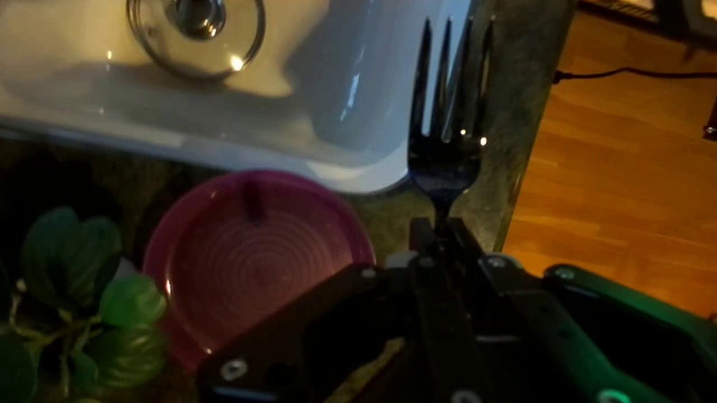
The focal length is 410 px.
Has the spot at pixel (255, 316) got more than 20 inches of space between it and the camera? Reply YES or NO.
=> NO
In this picture, how far from the camera is the purple plate at (262, 268)? Answer in inches.
=> 14 inches
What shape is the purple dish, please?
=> Round
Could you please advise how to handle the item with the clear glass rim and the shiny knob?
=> Lift it gently by its knob and set it down softly, as glass can chip or break.
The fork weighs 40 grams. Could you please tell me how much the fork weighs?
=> 40 grams
Can you tell me which is farther away, the metal fork at (445, 159) or the spot at pixel (36, 146)?
=> the spot at pixel (36, 146)
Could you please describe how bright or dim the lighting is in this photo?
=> The lighting is rather dim, with deep shadows and a few bright reflections.
Camera distance of the plant at (73, 313)? Answer in inches.
=> 10 inches
